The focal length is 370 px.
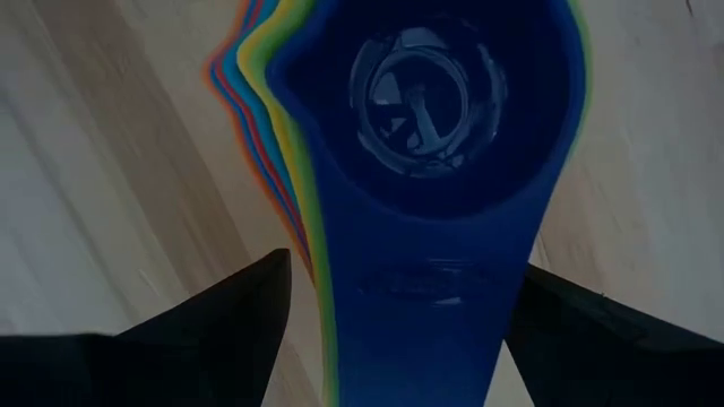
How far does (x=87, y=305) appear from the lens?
0.14 metres

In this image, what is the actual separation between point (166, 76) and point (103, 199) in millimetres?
50

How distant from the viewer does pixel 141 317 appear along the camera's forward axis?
0.451ft

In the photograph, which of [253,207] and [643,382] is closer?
[643,382]

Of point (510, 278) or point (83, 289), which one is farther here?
point (83, 289)

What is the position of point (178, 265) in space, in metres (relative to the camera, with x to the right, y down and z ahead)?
(-0.070, 0.022, 0.136)

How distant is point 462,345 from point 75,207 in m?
0.14

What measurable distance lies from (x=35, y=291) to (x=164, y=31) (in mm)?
105

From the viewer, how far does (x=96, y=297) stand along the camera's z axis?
134 mm

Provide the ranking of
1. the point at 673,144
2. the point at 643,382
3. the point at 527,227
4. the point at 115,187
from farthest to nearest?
the point at 673,144, the point at 115,187, the point at 527,227, the point at 643,382

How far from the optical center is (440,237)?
0.07 metres

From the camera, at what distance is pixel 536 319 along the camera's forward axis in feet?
0.27

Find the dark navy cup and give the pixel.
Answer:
(429, 102)

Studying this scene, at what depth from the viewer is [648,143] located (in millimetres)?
151

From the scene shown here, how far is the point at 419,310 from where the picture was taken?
7.9cm

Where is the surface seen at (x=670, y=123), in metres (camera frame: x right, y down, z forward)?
(0.127, -0.035, 0.151)

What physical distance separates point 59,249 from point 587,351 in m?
0.17

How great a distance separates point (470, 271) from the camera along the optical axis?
0.08 meters
